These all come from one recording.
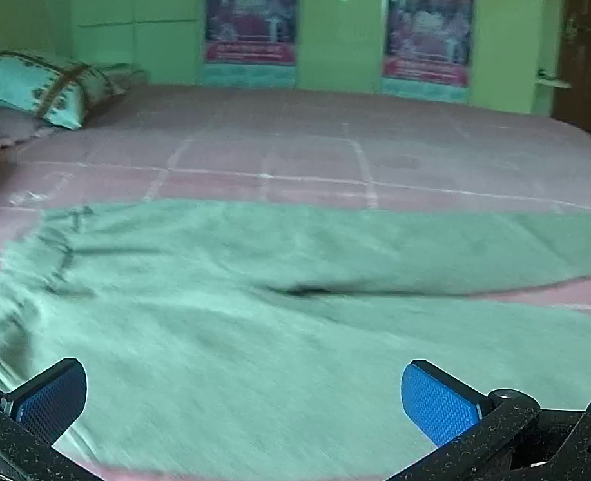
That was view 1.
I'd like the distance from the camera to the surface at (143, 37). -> 1.96 meters
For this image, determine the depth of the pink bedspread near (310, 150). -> 0.82 meters
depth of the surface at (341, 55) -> 1.99 meters
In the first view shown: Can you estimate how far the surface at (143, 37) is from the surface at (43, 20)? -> 0.48 meters
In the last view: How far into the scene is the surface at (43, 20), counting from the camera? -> 1.60 meters
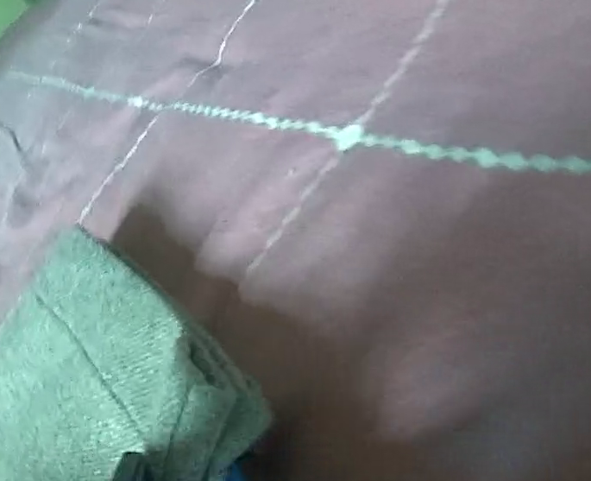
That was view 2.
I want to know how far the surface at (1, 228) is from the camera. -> 0.44 meters
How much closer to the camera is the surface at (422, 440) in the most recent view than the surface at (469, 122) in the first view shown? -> 1.01 meters
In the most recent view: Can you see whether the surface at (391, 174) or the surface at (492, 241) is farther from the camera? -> The surface at (391, 174)
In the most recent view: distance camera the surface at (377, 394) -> 0.16 meters
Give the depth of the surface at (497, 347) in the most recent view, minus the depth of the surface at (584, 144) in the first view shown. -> -1.02 meters
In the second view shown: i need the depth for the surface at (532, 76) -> 0.20 meters
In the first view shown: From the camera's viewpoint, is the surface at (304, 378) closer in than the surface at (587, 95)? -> Yes
